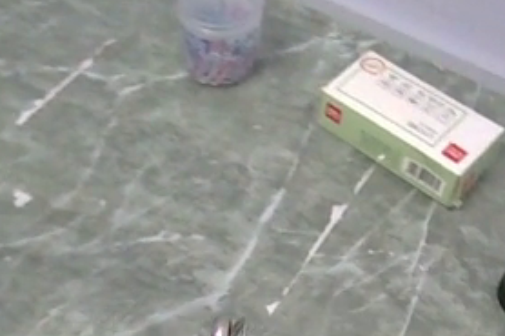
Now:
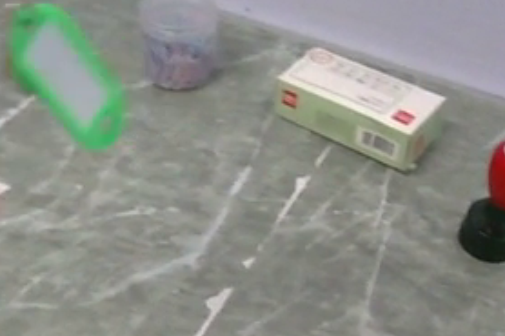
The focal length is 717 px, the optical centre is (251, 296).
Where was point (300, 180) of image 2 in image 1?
[336, 209]
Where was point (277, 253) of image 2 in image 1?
[302, 298]
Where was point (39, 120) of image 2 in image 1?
[65, 116]
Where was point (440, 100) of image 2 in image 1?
[497, 132]
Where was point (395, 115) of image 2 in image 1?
[445, 149]
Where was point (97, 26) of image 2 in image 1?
out of view
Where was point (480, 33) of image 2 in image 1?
out of view
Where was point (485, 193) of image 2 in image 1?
out of view
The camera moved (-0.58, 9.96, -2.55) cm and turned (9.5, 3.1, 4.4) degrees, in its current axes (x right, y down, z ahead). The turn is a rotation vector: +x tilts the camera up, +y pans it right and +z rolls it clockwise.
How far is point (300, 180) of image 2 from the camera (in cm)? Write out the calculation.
Same point in image 1: (336, 209)
Lens distortion: small
Without the rotation = (336, 209) rotated by (-9.5, -3.1, -4.4) degrees = (294, 324)
Shift in y = 324 − 180 = 144 px
Pixels from centre = 324 − 296 = 28 px
Depth = (focal length × move down − pixels from centre × move ahead) / shift = (717 × 9.96 − 28 × (-2.55)) / 144 = (7141.32 − (-71.4)) / 144 = 7212.72 / 144 = 50.1 cm
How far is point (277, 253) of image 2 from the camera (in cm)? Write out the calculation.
Same point in image 1: (302, 298)
Lens distortion: small
Without the rotation = (302, 298) rotated by (-9.5, -3.1, -4.4) degrees = (268, 415)
Shift in y = 415 − 253 = 162 px
Pixels from centre = 415 − 296 = 119 px
Depth = (focal length × move down − pixels from centre × move ahead) / shift = (717 × 9.96 − 119 × (-2.55)) / 162 = (7141.32 − (-303.45)) / 162 = 7444.77 / 162 = 46.0 cm
